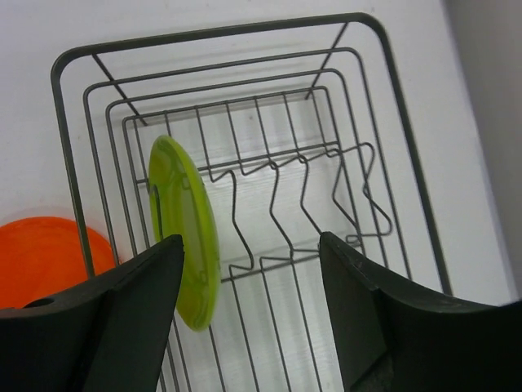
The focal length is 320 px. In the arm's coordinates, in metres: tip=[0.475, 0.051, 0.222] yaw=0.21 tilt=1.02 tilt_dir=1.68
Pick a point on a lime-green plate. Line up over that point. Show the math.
Lime-green plate: pixel (185, 210)
Spot straight below the gripper: (231, 242)
Offset right in the image ~ -0.037 m
Offset up in the image ~ 0.020 m
Image right, in the arm's axes = (cos(yaw), sin(yaw)) = (cos(0.21), sin(0.21)) = (0.978, 0.208)
Image up, in the arm's axes = (-sin(yaw), cos(yaw)) = (-0.208, 0.978)
Move = offset right * image right + offset up * image up = -0.037 * (0.978, 0.208) + 0.020 * (-0.208, 0.978) = (-0.040, 0.012) m
Target = tip + move = (0.475, 0.051) + (-0.040, 0.012) = (0.435, 0.063) m
Distance to move = sqrt((-0.040)**2 + 0.012**2) = 0.042 m
Lined up already (within 0.02 m)? 0.042 >= 0.02, so no
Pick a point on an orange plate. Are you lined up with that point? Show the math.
Orange plate: pixel (42, 265)
Spot straight below the gripper: (231, 242)
Offset right in the image ~ -0.178 m
Offset up in the image ~ -0.019 m
Image right, in the arm's axes = (cos(yaw), sin(yaw)) = (cos(0.21), sin(0.21)) = (0.978, 0.208)
Image up, in the arm's axes = (-sin(yaw), cos(yaw)) = (-0.208, 0.978)
Move = offset right * image right + offset up * image up = -0.178 * (0.978, 0.208) + (-0.019) * (-0.208, 0.978) = (-0.170, -0.056) m
Target = tip + move = (0.475, 0.051) + (-0.170, -0.056) = (0.305, -0.005) m
Distance to move = sqrt((-0.170)**2 + (-0.056)**2) = 0.179 m
Lined up (within 0.02 m)? 0.179 >= 0.02, so no
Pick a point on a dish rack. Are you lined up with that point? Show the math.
Dish rack: pixel (287, 112)
Spot straight below the gripper: (231, 242)
Offset right in the image ~ 0.060 m
Offset up in the image ~ 0.138 m
Image right, in the arm's axes = (cos(yaw), sin(yaw)) = (cos(0.21), sin(0.21)) = (0.978, 0.208)
Image up, in the arm's axes = (-sin(yaw), cos(yaw)) = (-0.208, 0.978)
Move = offset right * image right + offset up * image up = 0.060 * (0.978, 0.208) + 0.138 * (-0.208, 0.978) = (0.030, 0.147) m
Target = tip + move = (0.475, 0.051) + (0.030, 0.147) = (0.505, 0.198) m
Distance to move = sqrt(0.030**2 + 0.147**2) = 0.150 m
Lined up (within 0.02 m)? 0.150 >= 0.02, so no
